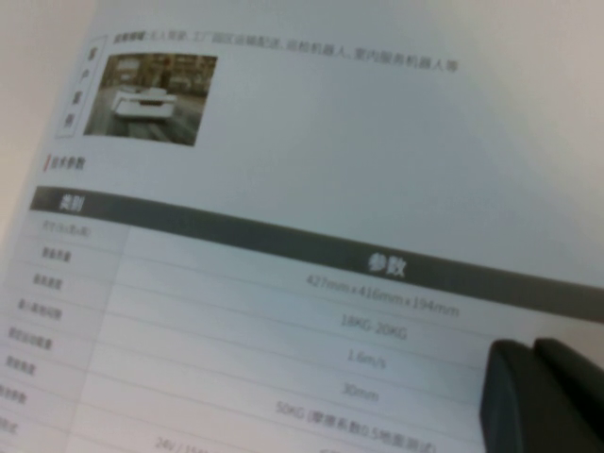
| the spot at pixel x=268, y=329 camera depth (millimetres) | 149 |
| the printed page seen at x=284, y=189 camera depth (millimetres) | 157 |
| the spot at pixel x=493, y=17 camera depth (millimetres) | 154 |
| the spot at pixel x=467, y=157 camera depth (millimetres) | 147 |
| the spot at pixel x=21, y=92 camera depth (millimetres) | 205 |
